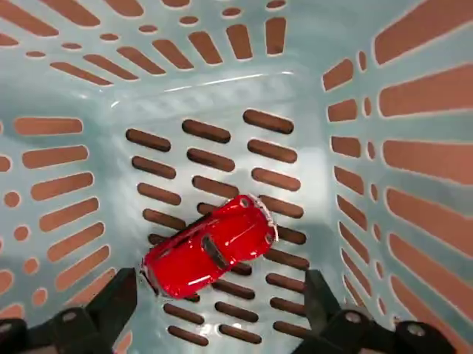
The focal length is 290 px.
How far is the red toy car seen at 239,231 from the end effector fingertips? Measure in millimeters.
roughly 49 millimeters
